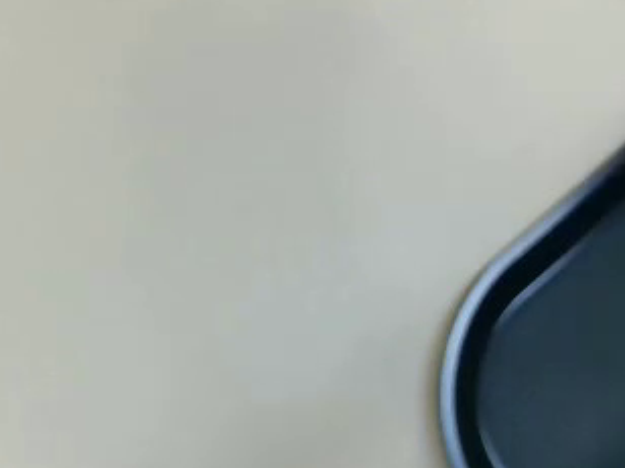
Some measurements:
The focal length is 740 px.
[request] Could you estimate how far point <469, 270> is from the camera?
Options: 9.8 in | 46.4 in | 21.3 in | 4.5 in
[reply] 9.8 in
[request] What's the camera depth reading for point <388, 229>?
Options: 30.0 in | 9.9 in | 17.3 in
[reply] 9.9 in
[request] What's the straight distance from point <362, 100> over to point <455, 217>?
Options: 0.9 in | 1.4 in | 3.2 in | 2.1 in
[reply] 2.1 in
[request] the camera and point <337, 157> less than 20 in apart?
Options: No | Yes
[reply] Yes
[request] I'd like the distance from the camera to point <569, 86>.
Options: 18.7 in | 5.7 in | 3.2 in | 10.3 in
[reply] 10.3 in
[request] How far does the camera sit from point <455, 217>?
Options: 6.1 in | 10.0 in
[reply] 10.0 in
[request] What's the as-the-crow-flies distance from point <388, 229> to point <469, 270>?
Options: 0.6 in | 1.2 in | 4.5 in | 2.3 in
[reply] 1.2 in
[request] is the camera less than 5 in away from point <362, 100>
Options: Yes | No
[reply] No
